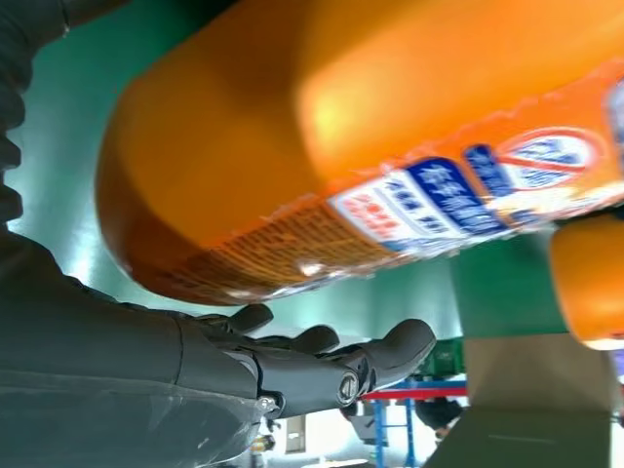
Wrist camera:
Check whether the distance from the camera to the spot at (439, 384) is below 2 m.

No.

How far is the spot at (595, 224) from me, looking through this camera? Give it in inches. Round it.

It's 10 in away.

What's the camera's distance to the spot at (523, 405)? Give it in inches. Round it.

It's 25 in away.

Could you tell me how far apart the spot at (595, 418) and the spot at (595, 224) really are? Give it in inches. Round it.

The distance is about 19 in.

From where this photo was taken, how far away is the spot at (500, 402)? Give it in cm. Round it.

Roughly 66 cm from the viewpoint.

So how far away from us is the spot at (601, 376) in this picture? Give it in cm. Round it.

That's 60 cm.

